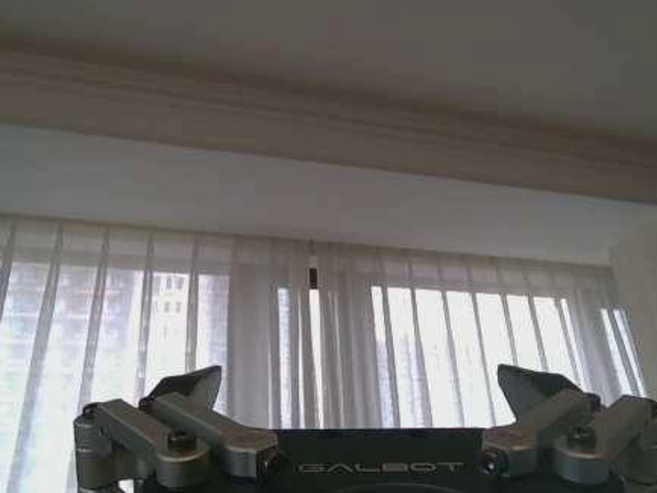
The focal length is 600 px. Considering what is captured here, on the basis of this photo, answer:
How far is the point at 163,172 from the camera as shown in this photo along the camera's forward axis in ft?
6.863

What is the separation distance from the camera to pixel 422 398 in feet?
9.094

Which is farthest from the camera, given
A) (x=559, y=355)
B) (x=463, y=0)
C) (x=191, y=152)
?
(x=559, y=355)

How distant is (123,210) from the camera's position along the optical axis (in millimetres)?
2373

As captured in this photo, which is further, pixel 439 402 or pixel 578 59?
pixel 439 402

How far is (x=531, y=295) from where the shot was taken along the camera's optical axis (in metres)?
3.194

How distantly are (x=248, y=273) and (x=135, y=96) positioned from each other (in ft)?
3.466

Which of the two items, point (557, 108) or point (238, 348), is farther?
point (238, 348)

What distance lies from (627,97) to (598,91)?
12.8 centimetres

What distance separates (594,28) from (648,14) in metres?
0.155

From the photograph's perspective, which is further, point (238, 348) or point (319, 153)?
point (238, 348)

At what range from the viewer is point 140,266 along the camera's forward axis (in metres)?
2.610

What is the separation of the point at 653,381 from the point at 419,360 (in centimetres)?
99.1

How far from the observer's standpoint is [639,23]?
1.824 metres

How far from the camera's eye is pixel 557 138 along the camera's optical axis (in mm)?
2382

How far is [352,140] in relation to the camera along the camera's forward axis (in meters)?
2.123

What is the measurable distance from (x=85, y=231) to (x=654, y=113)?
236.7 cm

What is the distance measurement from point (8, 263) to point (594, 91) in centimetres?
235.9

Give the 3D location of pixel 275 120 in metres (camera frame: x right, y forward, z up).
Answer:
(-0.182, 2.054, 0.434)

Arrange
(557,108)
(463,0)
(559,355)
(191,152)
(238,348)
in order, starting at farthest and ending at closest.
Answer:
(559,355)
(238,348)
(557,108)
(191,152)
(463,0)

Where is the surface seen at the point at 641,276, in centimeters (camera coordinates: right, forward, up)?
(136.3, 260.5, -13.1)

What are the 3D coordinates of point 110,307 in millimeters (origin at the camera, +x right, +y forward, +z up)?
(-909, 2500, -251)

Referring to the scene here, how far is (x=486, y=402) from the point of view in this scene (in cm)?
285.2
